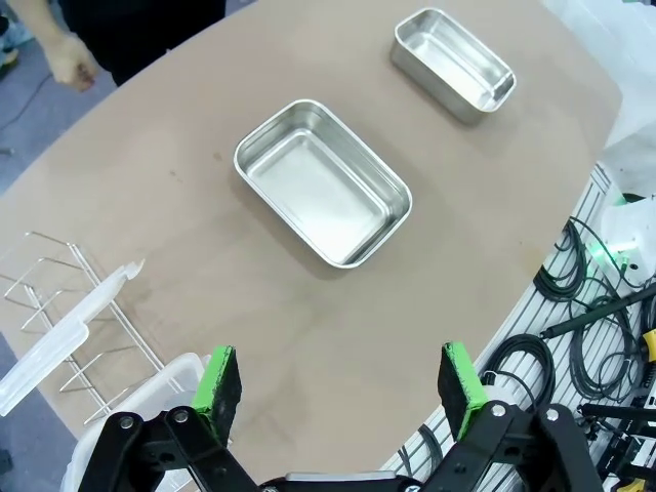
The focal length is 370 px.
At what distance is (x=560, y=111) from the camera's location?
0.56 metres

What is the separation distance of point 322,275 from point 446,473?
0.36 m

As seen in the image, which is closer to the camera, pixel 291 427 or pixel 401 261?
pixel 291 427

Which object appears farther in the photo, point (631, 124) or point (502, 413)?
point (631, 124)

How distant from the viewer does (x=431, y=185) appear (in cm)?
47.4

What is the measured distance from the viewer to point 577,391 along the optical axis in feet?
2.00

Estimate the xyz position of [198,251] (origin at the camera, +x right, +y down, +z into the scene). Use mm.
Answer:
(-147, 4, 408)

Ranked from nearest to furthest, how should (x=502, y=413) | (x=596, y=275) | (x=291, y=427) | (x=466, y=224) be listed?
(x=502, y=413), (x=291, y=427), (x=466, y=224), (x=596, y=275)

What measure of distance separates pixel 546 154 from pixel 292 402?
536 millimetres

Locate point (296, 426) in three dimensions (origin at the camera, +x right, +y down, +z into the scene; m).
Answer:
(-0.034, 0.202, 0.387)

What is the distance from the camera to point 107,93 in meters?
1.31

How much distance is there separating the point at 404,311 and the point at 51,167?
0.50m

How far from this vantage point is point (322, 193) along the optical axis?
0.45 meters

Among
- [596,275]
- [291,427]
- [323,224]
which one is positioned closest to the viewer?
[291,427]

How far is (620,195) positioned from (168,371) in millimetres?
968

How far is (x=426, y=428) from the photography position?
54.5 cm

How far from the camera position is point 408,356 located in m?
0.42

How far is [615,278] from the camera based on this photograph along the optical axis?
658mm

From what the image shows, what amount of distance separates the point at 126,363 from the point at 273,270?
0.20 meters

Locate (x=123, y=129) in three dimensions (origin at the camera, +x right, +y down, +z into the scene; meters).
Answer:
(-0.267, -0.156, 0.421)

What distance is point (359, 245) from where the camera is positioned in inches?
17.24

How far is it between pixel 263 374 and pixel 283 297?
0.295ft

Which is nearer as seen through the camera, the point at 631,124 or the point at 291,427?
the point at 291,427
